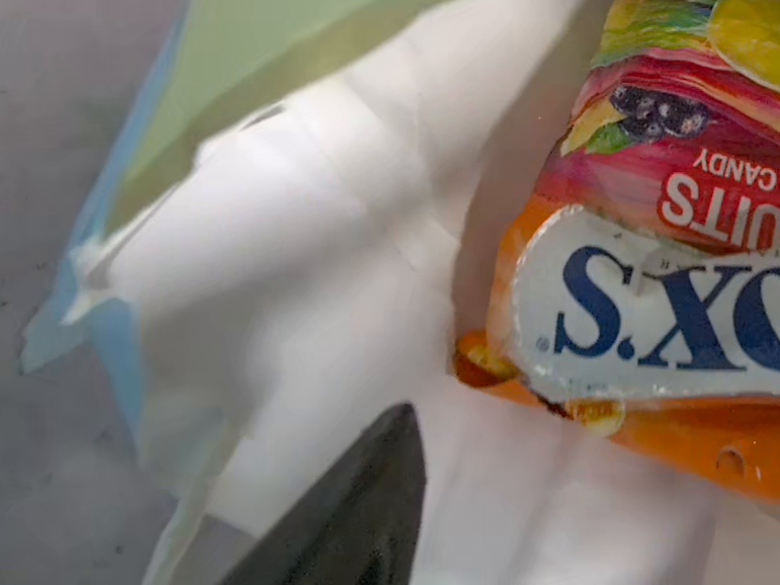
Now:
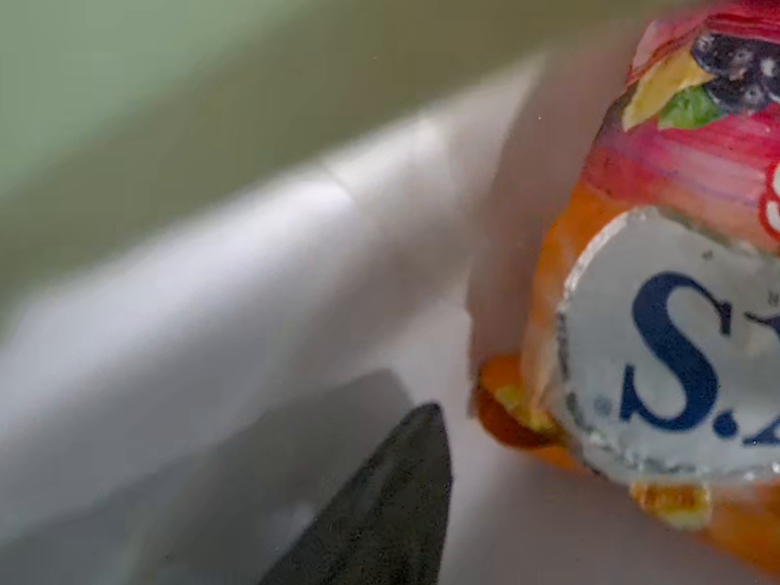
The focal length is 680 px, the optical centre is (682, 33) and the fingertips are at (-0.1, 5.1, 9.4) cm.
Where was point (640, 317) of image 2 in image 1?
[567, 277]
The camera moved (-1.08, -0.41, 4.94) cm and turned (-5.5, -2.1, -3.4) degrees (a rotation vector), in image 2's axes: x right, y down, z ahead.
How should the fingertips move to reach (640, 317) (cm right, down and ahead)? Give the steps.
Same point in image 1: (567, 277)
Lens distortion: small
Without the rotation = (567, 277) rotated by (5.5, 2.1, 3.4) degrees = (584, 198)
Shift in y = 198 - 317 = -119 px
Pixels from centre = 198 - 33 = 165 px
Depth = (focal length * move down - pixels from centre * move ahead) / shift = (680 * (-0.41) - 165 * 4.94) / (-119) = (-278.8 - 815.1) / (-119) = -1093.9 / (-119) = 9.2 cm
Right of the camera ≈ -0.6 cm
Down from the camera ≈ 3.5 cm
From the fingertips = (right, down, depth) - fingertips = (-0.6, 3.5, 9.2) - (-0.1, 5.1, 9.4) = (-0.5, -1.6, -0.2) cm
Between the fingers? maybe
